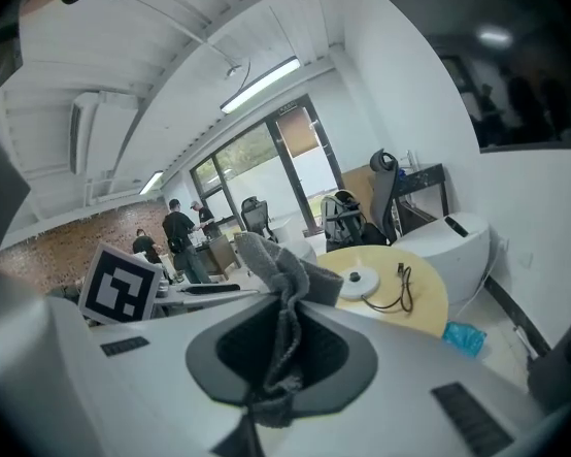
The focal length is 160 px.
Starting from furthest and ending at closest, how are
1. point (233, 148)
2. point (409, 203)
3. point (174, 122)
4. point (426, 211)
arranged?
point (233, 148) → point (174, 122) → point (409, 203) → point (426, 211)

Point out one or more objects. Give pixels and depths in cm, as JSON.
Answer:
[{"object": "grey cloth", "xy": [287, 287], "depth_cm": 10.4}]

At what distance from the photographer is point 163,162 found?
9.516 feet

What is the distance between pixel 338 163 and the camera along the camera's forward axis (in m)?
2.277

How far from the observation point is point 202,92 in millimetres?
1541

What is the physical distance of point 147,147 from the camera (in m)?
2.036

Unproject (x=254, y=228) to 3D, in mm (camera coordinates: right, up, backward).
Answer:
(-412, -2, -2008)

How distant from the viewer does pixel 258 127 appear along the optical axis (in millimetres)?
2652

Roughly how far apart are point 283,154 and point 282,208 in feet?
3.516

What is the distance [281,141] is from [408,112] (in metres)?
2.138

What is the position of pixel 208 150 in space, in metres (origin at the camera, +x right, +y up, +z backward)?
(-1.719, 1.719, -2.982)

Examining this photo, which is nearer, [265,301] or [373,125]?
[265,301]

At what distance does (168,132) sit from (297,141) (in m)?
2.337

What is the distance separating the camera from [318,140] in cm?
241.5

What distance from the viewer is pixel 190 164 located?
3.285 meters

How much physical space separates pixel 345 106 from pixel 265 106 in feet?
4.451

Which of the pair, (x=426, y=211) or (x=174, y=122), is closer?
(x=426, y=211)

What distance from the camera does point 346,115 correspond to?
1.915 meters
